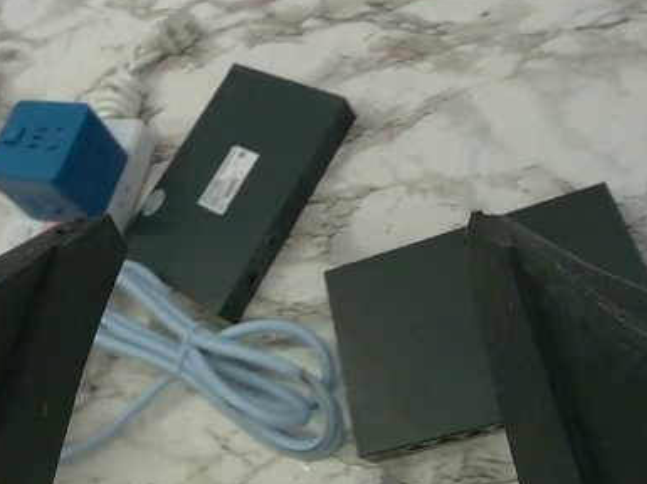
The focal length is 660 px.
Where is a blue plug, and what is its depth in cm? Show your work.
Position in the image: (54, 158)
Edges: (2, 130), (113, 190)
Size in the image = sqrt((113 - 2)**2 + (190 - 130)**2) = 126 px
True size ~ 7.9 cm
Depth = focal length * true size / size in the image = 660 * 7.9 / 126 = 41.4 cm
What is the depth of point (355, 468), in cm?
34.0
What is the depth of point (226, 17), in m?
0.546
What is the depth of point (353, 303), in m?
0.356
